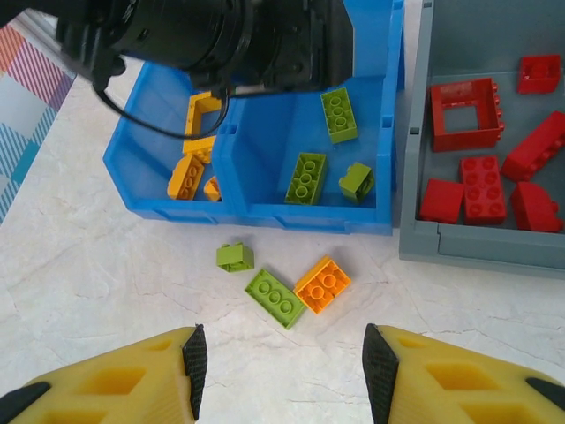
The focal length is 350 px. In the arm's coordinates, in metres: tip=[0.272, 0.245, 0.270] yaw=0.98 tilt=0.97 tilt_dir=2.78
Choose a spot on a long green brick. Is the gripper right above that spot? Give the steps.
Long green brick: at (311, 170)
Where the gripper would land: (373, 375)
Gap right in the image ≈ -0.038 m
Gap up in the image ≈ 0.206 m
Image right, in the arm's axes = (cos(yaw), sin(yaw)) = (cos(0.98), sin(0.98)) = (0.557, 0.830)
Image up, in the arm's axes = (-sin(yaw), cos(yaw)) = (-0.830, 0.557)
Move = gap right * image right + gap up * image up = -0.038 * (0.557, 0.830) + 0.206 * (-0.830, 0.557) = (-0.192, 0.083) m
Target = tip + move = (0.272, 0.245) + (-0.192, 0.083) = (0.080, 0.328) m
Length of the move = sqrt((-0.192)^2 + 0.083^2) = 0.209 m
Lined up (within 0.02 m)? 0.209 >= 0.02, so no
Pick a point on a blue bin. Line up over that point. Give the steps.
Blue bin: at (263, 132)
Where the gripper would land: (373, 375)
Gap right in the image ≈ -0.079 m
Gap up in the image ≈ 0.238 m
Image right, in the arm's axes = (cos(yaw), sin(yaw)) = (cos(0.98), sin(0.98)) = (0.557, 0.830)
Image up, in the arm's axes = (-sin(yaw), cos(yaw)) = (-0.830, 0.557)
Move = gap right * image right + gap up * image up = -0.079 * (0.557, 0.830) + 0.238 * (-0.830, 0.557) = (-0.242, 0.067) m
Target = tip + move = (0.272, 0.245) + (-0.242, 0.067) = (0.030, 0.312) m
Length of the move = sqrt((-0.242)^2 + 0.067^2) = 0.251 m
Lined up already (within 0.02 m)? 0.251 >= 0.02, so no
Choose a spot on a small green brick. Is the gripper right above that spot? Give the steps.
Small green brick: at (266, 289)
Where the gripper would land: (373, 375)
Gap right in the image ≈ -0.099 m
Gap up in the image ≈ 0.085 m
Image right, in the arm's axes = (cos(yaw), sin(yaw)) = (cos(0.98), sin(0.98)) = (0.557, 0.830)
Image up, in the arm's axes = (-sin(yaw), cos(yaw)) = (-0.830, 0.557)
Move = gap right * image right + gap up * image up = -0.099 * (0.557, 0.830) + 0.085 * (-0.830, 0.557) = (-0.126, -0.035) m
Target = tip + move = (0.272, 0.245) + (-0.126, -0.035) = (0.146, 0.210) m
Length of the move = sqrt((-0.126)^2 + (-0.035)^2) = 0.131 m
Lined up (within 0.02 m)? 0.131 >= 0.02, so no
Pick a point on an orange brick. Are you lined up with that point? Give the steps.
Orange brick: at (324, 282)
Where the gripper would land: (373, 375)
Gap right in the image ≈ -0.035 m
Gap up in the image ≈ 0.083 m
Image right, in the arm's axes = (cos(yaw), sin(yaw)) = (cos(0.98), sin(0.98)) = (0.557, 0.830)
Image up, in the arm's axes = (-sin(yaw), cos(yaw)) = (-0.830, 0.557)
Move = gap right * image right + gap up * image up = -0.035 * (0.557, 0.830) + 0.083 * (-0.830, 0.557) = (-0.088, 0.017) m
Target = tip + move = (0.272, 0.245) + (-0.088, 0.017) = (0.184, 0.262) m
Length of the move = sqrt((-0.088)^2 + 0.017^2) = 0.090 m
Lined up (within 0.02 m)? 0.090 >= 0.02, so no
